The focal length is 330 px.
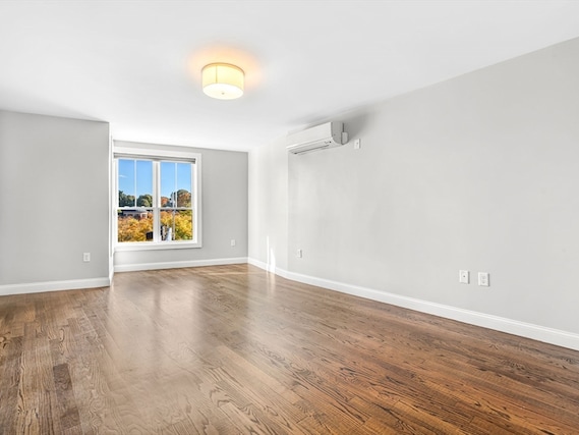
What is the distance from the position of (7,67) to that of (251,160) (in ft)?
13.7

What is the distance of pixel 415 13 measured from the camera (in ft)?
7.14

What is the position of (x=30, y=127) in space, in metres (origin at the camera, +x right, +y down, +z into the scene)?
(-3.32, -1.14, 4.12)

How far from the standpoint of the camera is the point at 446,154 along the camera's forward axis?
3.24 meters

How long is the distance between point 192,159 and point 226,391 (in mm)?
5173

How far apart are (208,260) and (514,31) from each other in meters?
5.53

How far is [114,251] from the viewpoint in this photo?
562cm

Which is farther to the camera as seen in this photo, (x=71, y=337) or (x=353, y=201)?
(x=353, y=201)

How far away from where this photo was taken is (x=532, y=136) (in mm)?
2695

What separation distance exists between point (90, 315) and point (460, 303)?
3.52 metres

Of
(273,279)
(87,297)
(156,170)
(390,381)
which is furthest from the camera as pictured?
(156,170)

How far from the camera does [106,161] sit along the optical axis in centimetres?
452

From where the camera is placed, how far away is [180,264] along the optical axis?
6.14 metres

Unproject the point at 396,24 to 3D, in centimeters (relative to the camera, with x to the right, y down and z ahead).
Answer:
(73, -132, 230)

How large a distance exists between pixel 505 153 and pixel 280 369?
2495 millimetres

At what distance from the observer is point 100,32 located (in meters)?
2.28

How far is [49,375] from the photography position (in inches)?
76.7

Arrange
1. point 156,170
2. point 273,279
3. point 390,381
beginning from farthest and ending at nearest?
point 156,170 > point 273,279 > point 390,381

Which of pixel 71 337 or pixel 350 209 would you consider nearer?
pixel 71 337

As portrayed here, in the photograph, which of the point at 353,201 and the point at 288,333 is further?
the point at 353,201

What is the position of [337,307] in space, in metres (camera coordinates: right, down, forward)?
(0.51, 0.96, 3.57)

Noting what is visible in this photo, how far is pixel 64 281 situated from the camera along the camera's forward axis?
428 centimetres

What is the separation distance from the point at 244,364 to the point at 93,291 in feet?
9.94
